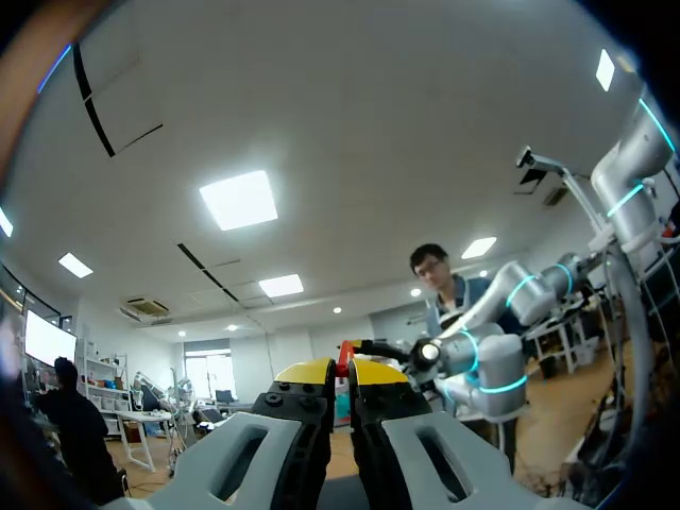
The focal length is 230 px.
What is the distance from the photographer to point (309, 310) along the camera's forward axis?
4.41 meters

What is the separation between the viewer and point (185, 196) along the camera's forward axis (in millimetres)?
1486

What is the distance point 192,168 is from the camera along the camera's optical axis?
1.31 meters

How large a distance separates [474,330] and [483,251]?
4544mm

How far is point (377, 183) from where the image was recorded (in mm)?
2028

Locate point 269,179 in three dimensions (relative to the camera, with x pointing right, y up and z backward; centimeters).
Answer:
(-61.7, 68.2, -166.7)

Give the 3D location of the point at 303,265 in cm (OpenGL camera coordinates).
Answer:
(-57.0, -3.0, -302.2)

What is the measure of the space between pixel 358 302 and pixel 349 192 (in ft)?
9.78

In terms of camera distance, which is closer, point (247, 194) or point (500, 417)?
point (500, 417)

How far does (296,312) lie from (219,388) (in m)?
3.23

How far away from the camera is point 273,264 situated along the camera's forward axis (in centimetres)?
280.8

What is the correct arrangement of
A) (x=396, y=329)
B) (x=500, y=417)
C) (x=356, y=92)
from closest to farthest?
(x=500, y=417)
(x=356, y=92)
(x=396, y=329)

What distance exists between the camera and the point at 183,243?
1957mm

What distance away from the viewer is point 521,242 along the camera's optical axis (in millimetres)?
4576

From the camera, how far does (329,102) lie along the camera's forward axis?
1.22 metres

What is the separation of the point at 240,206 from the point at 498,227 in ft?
13.81

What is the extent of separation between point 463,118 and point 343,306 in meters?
4.02

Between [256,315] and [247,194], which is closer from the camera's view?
[247,194]

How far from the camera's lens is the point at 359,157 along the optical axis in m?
1.72

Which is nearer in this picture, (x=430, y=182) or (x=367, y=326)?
(x=430, y=182)

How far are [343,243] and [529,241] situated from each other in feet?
18.13

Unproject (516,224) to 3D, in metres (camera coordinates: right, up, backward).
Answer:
(3.533, 0.788, -3.605)

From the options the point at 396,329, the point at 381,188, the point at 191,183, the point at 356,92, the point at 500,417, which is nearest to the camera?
the point at 500,417
